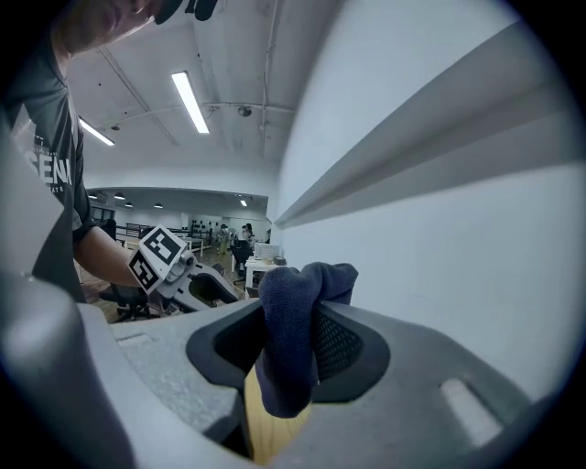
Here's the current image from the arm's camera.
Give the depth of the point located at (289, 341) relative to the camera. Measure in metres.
about 0.08 m

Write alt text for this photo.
A wide-angle gripper view in a white-walled room, with a person standing at the left.

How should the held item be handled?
It's soft fabric, so a gentle but steady grip will hold it without letting it slip.

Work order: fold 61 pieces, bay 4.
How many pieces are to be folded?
61 pieces

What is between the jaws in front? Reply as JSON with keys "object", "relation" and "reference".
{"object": "dark blue cloth", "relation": "between", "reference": "gripper jaws"}

